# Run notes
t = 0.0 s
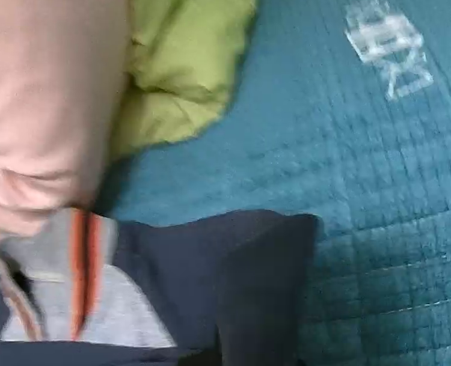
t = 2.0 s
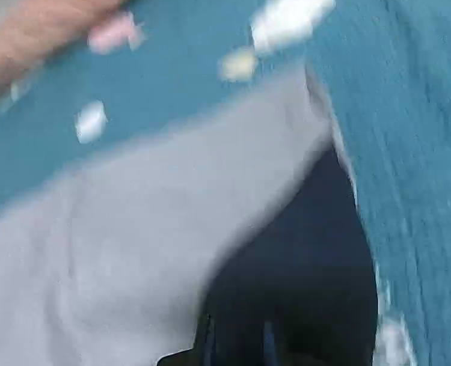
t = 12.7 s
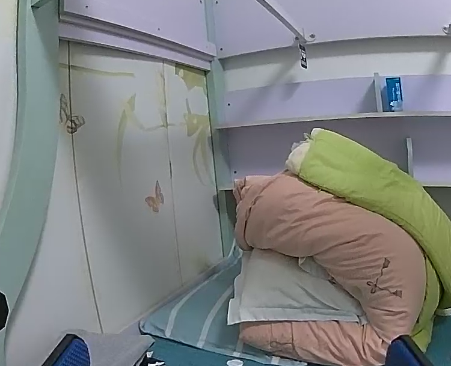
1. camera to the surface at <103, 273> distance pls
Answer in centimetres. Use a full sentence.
The camera sees the surface at <103, 273> at a depth of 89.7 centimetres.
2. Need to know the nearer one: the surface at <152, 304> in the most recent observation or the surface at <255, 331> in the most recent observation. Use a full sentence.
When the surface at <152, 304> in the most recent observation and the surface at <255, 331> in the most recent observation are compared by distance to the camera, the closer is the surface at <255, 331> in the most recent observation.
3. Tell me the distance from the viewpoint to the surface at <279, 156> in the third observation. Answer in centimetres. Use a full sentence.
The range from the camera to the surface at <279, 156> in the third observation is 139.1 centimetres.
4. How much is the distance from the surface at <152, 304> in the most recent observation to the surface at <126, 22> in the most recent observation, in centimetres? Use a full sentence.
Measured in 3D, the distance from the surface at <152, 304> in the most recent observation to the surface at <126, 22> in the most recent observation is 82.1 centimetres.
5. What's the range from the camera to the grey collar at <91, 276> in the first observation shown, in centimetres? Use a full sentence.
Seen from the camera, the grey collar at <91, 276> in the first observation shown lies at a depth of 21.6 centimetres.
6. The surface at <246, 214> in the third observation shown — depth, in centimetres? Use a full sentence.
The distance from the camera to the surface at <246, 214> in the third observation shown is 95.1 centimetres.
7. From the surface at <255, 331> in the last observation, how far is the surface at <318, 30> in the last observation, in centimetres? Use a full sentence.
Measured point to point, the surface at <255, 331> in the last observation and the surface at <318, 30> in the last observation are 106.7 centimetres apart.
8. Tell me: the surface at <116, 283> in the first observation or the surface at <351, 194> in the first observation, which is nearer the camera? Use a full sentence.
Between the surface at <116, 283> in the first observation and the surface at <351, 194> in the first observation, the lens is nearest to the surface at <351, 194> in the first observation.
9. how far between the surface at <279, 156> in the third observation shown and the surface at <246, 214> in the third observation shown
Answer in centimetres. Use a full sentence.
The direct distance between the surface at <279, 156> in the third observation shown and the surface at <246, 214> in the third observation shown works out to 49.9 centimetres.
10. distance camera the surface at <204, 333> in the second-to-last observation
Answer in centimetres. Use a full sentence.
The surface at <204, 333> in the second-to-last observation is at a depth of 10.5 centimetres.
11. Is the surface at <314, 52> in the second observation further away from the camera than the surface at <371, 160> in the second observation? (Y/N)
Y.
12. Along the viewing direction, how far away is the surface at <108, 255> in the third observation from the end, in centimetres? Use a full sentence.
Looking through the camera, the surface at <108, 255> in the third observation from the end is about 21.6 centimetres away.
